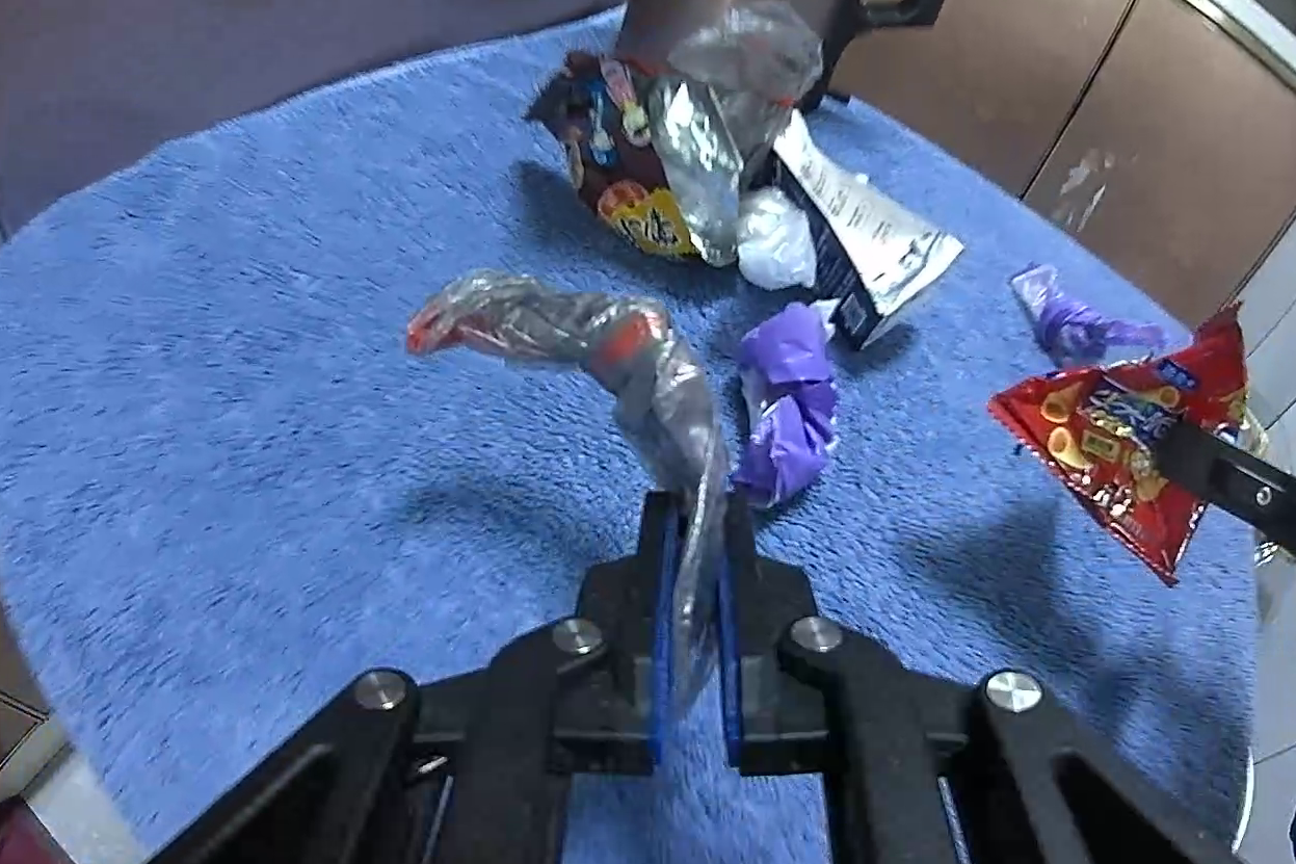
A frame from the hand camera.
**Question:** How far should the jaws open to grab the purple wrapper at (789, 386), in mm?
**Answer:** roughly 30 mm

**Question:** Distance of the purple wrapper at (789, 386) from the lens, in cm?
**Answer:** roughly 20.9 cm

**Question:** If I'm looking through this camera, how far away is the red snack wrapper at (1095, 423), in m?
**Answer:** roughly 0.165 m

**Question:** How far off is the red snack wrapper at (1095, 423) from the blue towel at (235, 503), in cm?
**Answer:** roughly 26.0 cm

